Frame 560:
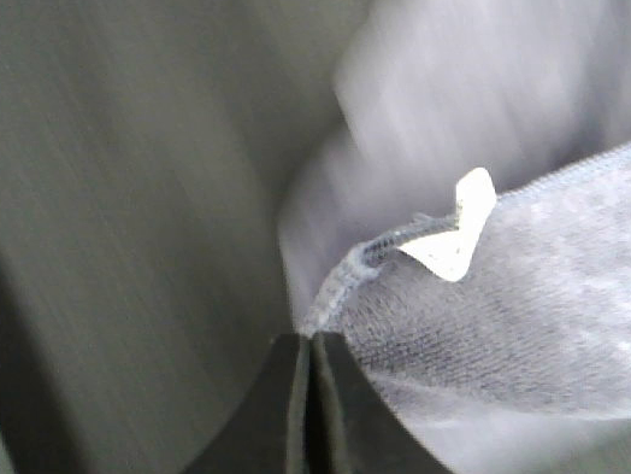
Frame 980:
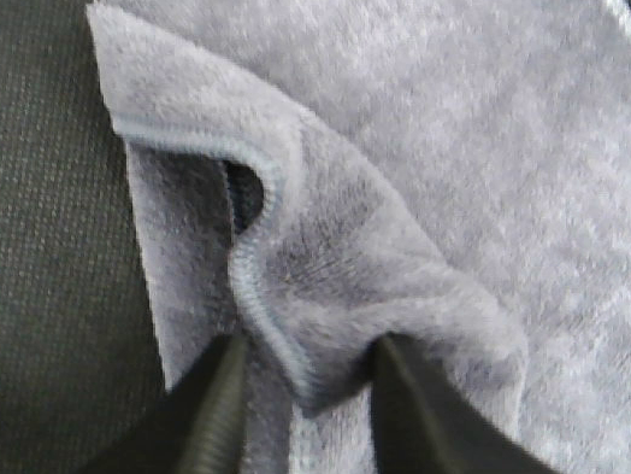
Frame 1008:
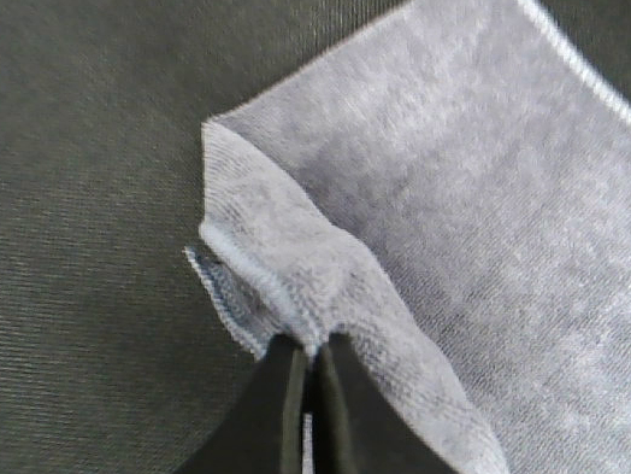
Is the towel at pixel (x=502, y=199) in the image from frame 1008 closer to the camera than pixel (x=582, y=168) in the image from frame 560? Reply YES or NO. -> YES
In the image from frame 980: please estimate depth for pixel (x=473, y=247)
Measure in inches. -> About 6.5 inches
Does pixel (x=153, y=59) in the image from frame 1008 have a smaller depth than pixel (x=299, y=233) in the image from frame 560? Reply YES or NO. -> YES
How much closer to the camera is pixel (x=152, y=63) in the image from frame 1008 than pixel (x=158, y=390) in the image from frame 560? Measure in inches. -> 2.9 inches
